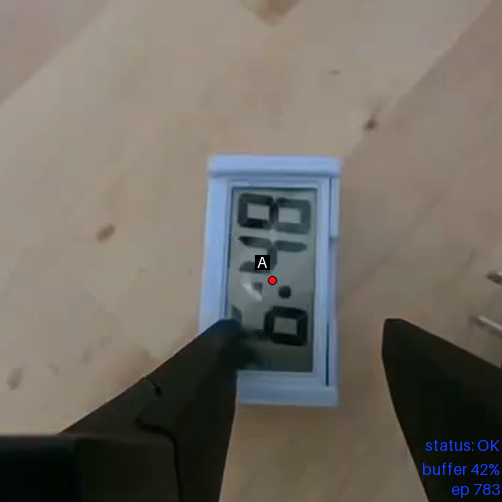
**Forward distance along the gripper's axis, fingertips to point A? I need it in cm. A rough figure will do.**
1 cm

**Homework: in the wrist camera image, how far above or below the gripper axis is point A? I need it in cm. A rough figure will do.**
1 cm up

